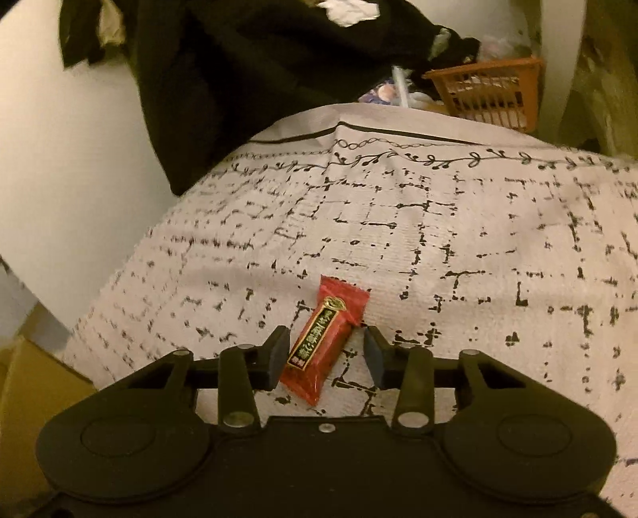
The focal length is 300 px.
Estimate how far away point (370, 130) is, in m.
0.299
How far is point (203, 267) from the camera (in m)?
0.242
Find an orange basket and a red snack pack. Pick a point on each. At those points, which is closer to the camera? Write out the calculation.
Orange basket: pixel (493, 92), depth ≈ 24.2 cm
Red snack pack: pixel (342, 303), depth ≈ 15.0 cm
Compare the depths: 15.0 < 24.2
Closer: red snack pack
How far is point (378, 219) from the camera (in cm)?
21.1
